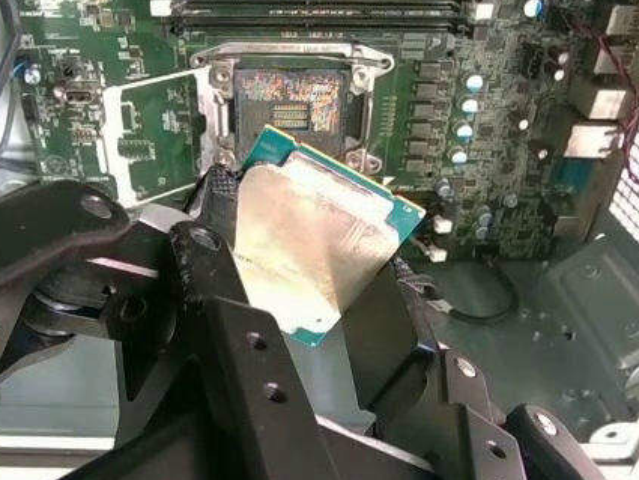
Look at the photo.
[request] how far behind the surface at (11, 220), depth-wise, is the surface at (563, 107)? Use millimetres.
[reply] 238mm
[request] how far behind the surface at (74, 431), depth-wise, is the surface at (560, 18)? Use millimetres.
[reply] 65mm
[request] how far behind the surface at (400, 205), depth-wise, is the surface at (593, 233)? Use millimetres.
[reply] 186mm
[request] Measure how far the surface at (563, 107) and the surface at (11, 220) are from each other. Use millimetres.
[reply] 300mm
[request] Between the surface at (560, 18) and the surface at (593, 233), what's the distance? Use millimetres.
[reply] 111mm
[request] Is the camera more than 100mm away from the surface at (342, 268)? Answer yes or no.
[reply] Yes
